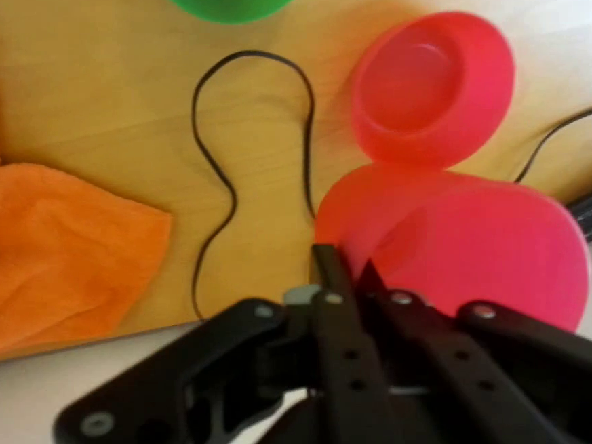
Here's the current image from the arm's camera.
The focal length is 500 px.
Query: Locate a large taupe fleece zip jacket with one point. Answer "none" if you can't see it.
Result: none
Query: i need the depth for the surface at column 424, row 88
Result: 42.1 cm from the camera.
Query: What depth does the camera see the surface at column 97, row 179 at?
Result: Close to 41.4 cm.
